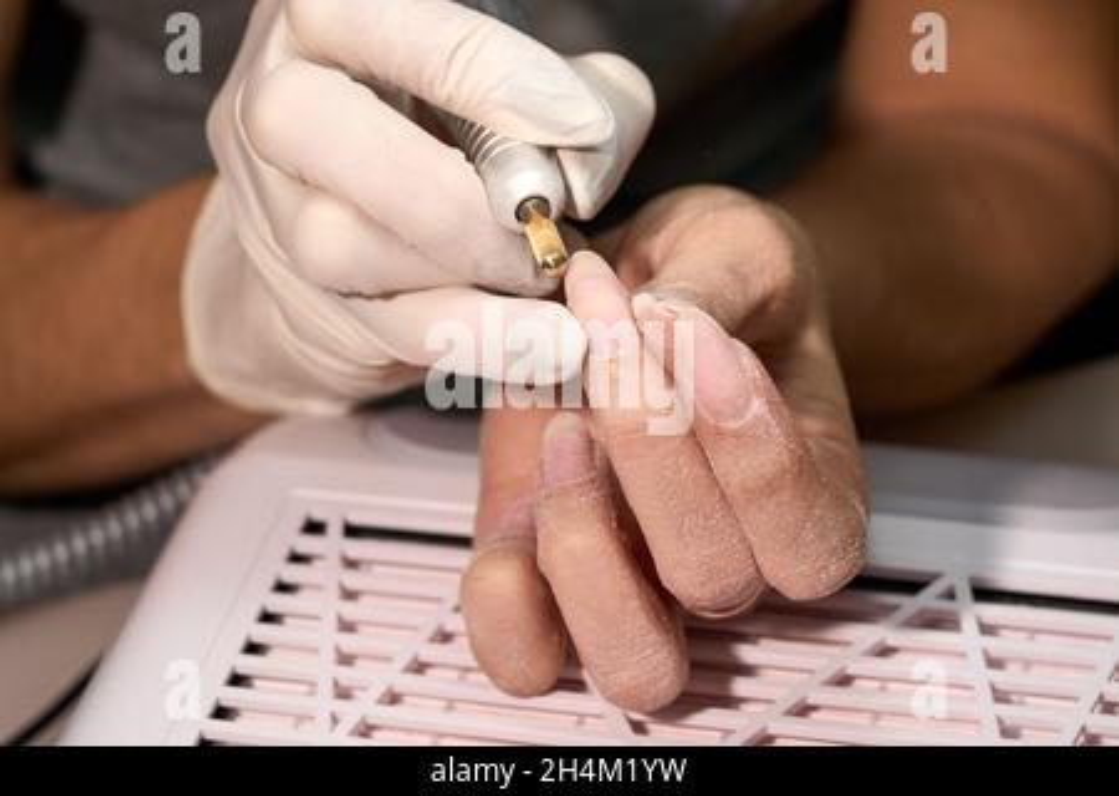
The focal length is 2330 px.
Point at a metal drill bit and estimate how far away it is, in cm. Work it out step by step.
Pixel: (543, 237)
Edges: (528, 200), (558, 277)
Size in the image = sqrt((558 - 528)**2 + (277 - 200)**2) = 83 px
True size ~ 1.3 cm
Distance = focal length * true size / size in the image = 2330 * 1.3 / 83 = 36.5 cm
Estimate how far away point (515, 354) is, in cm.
38.7
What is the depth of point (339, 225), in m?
0.400
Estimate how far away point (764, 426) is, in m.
0.360
